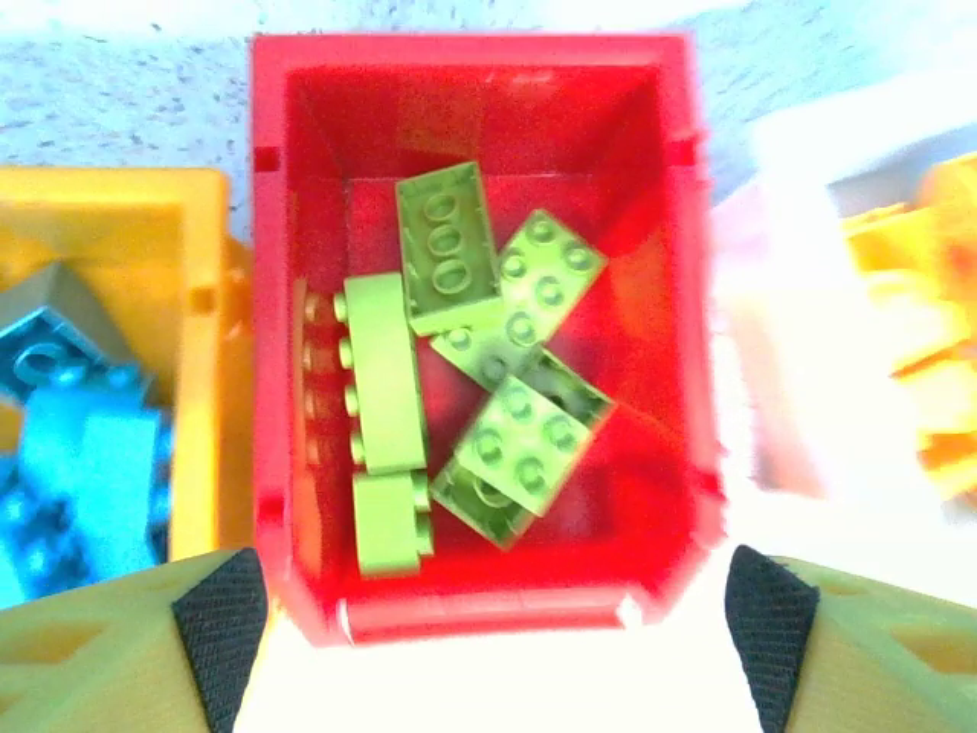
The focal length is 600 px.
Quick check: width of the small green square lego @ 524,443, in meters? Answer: 0.033 meters
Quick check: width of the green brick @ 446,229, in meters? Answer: 0.032 meters
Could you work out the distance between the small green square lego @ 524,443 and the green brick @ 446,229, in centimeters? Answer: 8.0 centimeters
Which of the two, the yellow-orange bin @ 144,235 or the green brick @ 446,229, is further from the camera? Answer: the green brick
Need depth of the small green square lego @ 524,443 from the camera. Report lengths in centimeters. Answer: 18.7 centimeters
